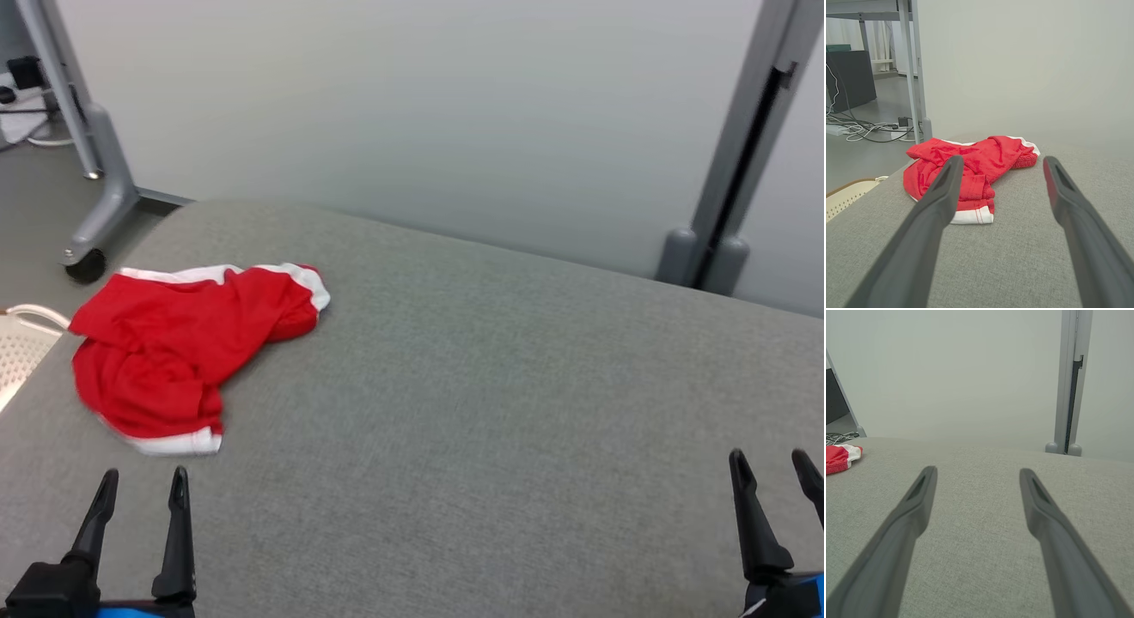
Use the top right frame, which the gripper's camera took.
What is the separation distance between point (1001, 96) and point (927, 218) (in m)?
0.82

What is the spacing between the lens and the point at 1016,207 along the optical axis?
0.30 m

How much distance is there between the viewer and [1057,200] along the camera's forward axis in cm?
7.9

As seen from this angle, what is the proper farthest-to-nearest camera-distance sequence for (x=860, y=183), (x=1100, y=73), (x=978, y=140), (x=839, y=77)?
1. (x=839, y=77)
2. (x=860, y=183)
3. (x=1100, y=73)
4. (x=978, y=140)

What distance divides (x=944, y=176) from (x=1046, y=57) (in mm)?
746

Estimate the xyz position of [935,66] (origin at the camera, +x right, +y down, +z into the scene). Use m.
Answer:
(-0.192, -0.379, 0.927)

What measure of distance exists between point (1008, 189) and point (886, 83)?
10.704ft

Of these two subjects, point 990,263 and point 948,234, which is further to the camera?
point 948,234

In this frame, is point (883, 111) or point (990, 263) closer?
point (990, 263)

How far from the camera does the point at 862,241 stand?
0.891 feet

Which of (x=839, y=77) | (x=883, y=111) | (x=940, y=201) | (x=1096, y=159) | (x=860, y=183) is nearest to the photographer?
(x=940, y=201)

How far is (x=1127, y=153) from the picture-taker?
2.281 feet

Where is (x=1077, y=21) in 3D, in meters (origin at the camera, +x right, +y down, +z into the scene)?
(0.310, -0.428, 0.614)

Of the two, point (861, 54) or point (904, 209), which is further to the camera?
point (861, 54)

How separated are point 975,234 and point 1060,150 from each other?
30.4 cm

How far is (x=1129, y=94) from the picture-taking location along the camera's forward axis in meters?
0.62

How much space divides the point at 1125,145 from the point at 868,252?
79.9 cm

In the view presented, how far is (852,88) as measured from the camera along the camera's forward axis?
76.27 inches

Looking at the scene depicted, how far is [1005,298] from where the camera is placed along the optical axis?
20.0 centimetres

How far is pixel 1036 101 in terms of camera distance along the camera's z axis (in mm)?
783

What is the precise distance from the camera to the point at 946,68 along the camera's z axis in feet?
2.97

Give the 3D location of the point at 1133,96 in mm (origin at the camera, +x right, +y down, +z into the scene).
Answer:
(508, -191, 622)

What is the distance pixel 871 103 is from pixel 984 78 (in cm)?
178.7
